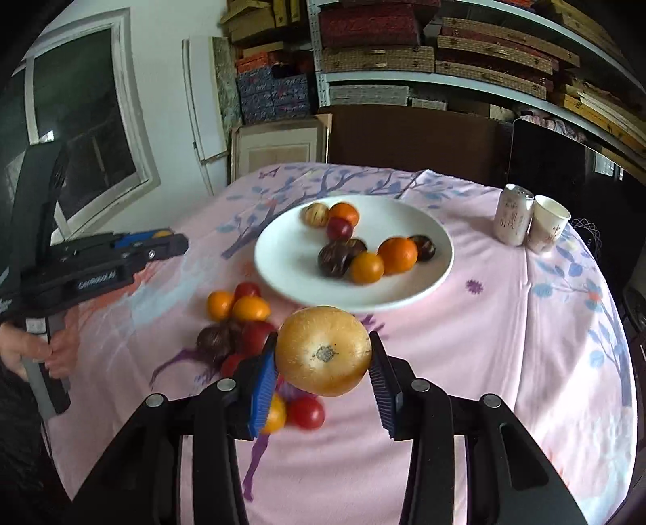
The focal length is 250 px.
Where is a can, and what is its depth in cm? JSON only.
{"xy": [512, 219], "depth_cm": 29.6}
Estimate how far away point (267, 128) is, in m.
1.163
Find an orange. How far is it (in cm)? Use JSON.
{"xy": [398, 252], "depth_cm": 26.4}
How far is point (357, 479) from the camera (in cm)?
13.8
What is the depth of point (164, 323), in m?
0.268
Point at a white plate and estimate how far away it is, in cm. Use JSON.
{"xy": [288, 246], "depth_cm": 34.7}
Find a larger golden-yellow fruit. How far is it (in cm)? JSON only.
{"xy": [324, 349], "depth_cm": 10.1}
